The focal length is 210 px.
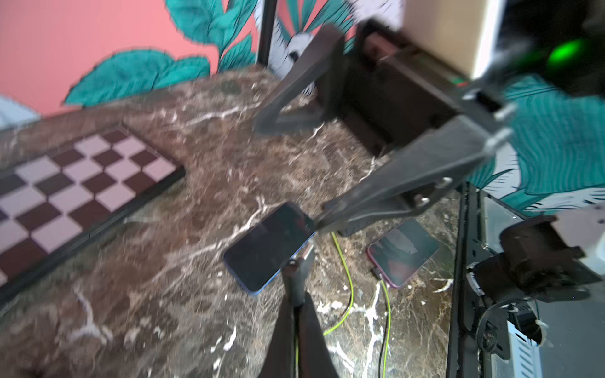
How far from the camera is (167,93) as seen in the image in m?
0.49

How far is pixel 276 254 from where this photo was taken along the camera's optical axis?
31.7 cm

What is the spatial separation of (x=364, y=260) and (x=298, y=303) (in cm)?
30.3

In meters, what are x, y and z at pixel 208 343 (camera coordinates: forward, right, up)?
(0.236, -0.099, -0.167)

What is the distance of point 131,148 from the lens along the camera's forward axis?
1.095 ft

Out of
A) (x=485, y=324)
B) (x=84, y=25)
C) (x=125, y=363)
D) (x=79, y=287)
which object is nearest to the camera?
(x=125, y=363)

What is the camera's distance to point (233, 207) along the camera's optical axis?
1.149 feet

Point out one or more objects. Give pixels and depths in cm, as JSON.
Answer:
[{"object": "purple-rimmed phone", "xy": [402, 251], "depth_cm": 37.4}, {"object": "earphone plug", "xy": [299, 269], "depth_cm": 7.8}, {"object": "blue-rimmed phone", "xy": [269, 245], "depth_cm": 32.3}]

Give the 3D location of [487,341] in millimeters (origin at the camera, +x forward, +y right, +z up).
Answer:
(311, 279, -219)

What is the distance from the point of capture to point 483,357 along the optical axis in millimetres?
306

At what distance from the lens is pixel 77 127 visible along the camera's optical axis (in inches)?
14.41

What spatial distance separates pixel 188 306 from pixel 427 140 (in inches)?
11.42

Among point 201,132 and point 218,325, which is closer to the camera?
point 218,325

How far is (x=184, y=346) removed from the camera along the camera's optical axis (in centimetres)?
22.9

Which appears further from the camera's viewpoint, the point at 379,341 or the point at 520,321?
the point at 520,321

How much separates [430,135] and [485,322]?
392 millimetres

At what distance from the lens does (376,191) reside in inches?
3.82

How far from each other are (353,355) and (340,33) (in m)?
0.32
